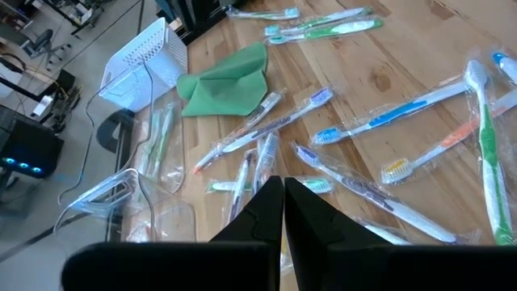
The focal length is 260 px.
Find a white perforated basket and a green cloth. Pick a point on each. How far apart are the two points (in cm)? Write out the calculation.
White perforated basket: at (158, 56), depth ≈ 51.2 cm
Green cloth: at (223, 91), depth ≈ 44.5 cm
Offset across the image ≈ 16.1 cm
Depth offset = 51.2 - 44.5 = 6.7 cm
Distance = √(offset across the image² + depth offset²) = √(16.1² + 6.7²) = 17.4 cm
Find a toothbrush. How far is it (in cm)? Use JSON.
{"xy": [331, 134], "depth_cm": 31.1}
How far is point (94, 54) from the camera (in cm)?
404.3
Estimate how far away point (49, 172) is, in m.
2.917
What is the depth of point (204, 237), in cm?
35.2
